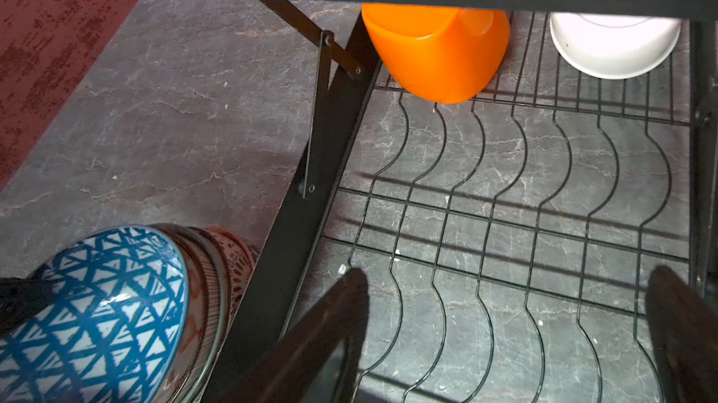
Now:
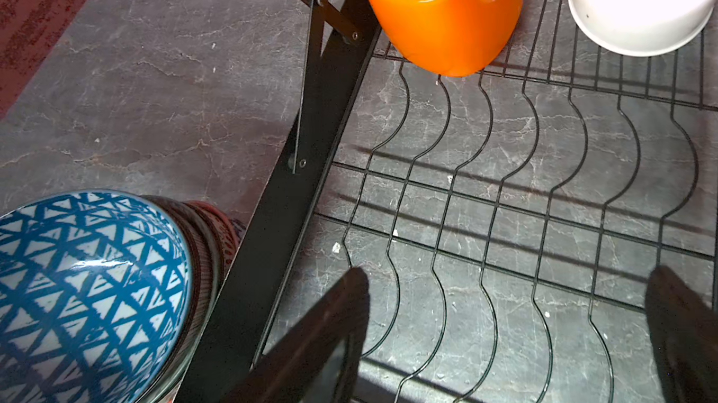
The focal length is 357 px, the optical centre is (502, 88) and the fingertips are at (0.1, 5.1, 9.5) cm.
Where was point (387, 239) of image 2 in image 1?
[390, 258]
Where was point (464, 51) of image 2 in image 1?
[458, 80]
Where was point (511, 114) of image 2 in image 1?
[502, 136]
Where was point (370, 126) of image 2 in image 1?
[372, 153]
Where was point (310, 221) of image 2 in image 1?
[317, 244]
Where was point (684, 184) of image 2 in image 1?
[661, 194]
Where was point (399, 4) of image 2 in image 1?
[398, 41]
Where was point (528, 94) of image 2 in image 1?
[517, 117]
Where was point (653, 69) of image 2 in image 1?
[628, 90]
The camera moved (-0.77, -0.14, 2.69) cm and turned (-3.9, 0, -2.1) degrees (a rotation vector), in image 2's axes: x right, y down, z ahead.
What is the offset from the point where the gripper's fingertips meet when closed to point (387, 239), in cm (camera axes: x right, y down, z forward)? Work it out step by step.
In image 1: (390, 258)
Lens distortion: small, but non-square pixels can throw off triangulation
Depth by eye ~ 26.6 cm
Right of the camera ~ -8.6 cm
Down from the camera ~ 10.5 cm
From the fingertips = (right, down, depth) - fingertips = (-8.6, 10.5, 26.6) - (0.1, 5.1, 9.5) = (-8.7, 5.4, 17.1) cm
Is that point where the fingertips would close? no
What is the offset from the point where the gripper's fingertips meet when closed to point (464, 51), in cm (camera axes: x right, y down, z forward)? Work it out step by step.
In image 1: (458, 80)
Lens distortion: small
Without the rotation = (458, 80) rotated by (3.9, 0, 2.1) degrees = (459, 54)
Disparity in x = 459 - 464 = -5 px, too small to triangulate
Depth by eye ~ 26.2 cm
Right of the camera ~ -2.8 cm
Down from the camera ~ -2.5 cm
From the fingertips = (right, down, depth) - fingertips = (-2.8, -2.5, 26.2) - (0.1, 5.1, 9.5) = (-2.9, -7.6, 16.7) cm
Is that point where the fingertips would close? no
